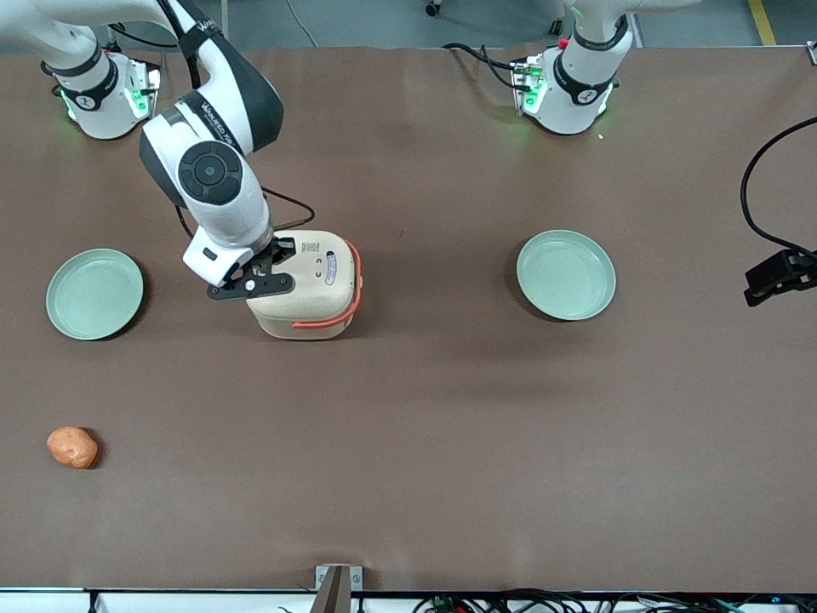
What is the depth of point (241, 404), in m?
1.08
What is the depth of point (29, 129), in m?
1.31
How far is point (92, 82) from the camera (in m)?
1.15
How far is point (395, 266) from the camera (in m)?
1.17
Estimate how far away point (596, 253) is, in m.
1.16
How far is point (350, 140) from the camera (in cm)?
127.7
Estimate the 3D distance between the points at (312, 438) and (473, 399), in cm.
31.3
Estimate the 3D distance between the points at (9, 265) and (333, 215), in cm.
69.4
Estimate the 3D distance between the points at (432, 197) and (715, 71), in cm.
77.1
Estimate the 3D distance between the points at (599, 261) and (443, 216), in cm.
33.1
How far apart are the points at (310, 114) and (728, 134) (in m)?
0.96
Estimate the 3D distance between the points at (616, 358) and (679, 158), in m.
0.51
